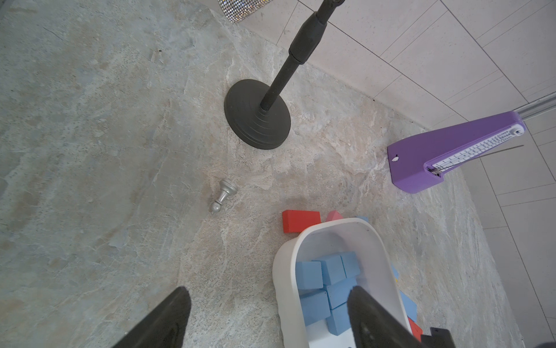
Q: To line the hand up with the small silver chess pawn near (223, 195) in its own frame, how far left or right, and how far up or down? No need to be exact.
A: Shift 6 centimeters to the left and 3 centimeters down.
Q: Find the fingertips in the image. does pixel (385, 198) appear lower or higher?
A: In the image, pixel (385, 198) appears higher than the fingertips.
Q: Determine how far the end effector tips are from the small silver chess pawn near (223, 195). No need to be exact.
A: Around 15 centimeters, I'd say.
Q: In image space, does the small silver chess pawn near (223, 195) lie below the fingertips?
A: No.
